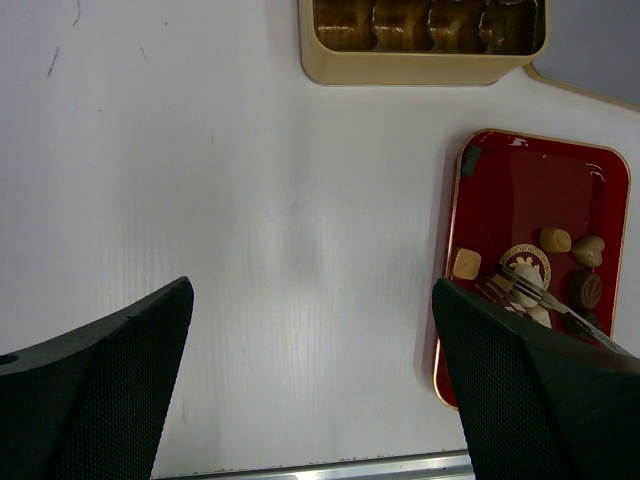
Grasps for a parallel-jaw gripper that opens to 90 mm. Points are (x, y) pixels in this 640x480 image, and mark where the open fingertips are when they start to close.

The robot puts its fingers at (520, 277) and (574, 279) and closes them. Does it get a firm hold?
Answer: No

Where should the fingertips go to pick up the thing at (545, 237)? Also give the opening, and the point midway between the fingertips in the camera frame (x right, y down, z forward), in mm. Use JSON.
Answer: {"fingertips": [[549, 264], [552, 214]], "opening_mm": 45, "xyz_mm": [208, -2, 352]}

